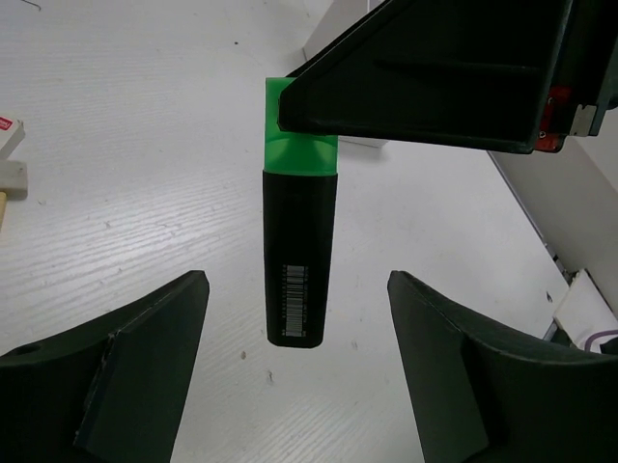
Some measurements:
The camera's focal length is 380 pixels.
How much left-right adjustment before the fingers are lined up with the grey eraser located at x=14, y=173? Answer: It's 7.1 inches to the left.
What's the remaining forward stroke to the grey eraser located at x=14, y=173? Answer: The grey eraser located at x=14, y=173: 3.9 inches.
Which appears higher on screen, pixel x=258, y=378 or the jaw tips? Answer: The jaw tips are higher in the frame.
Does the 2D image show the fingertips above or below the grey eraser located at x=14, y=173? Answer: The fingertips appear below the grey eraser located at x=14, y=173 in the 2D image.
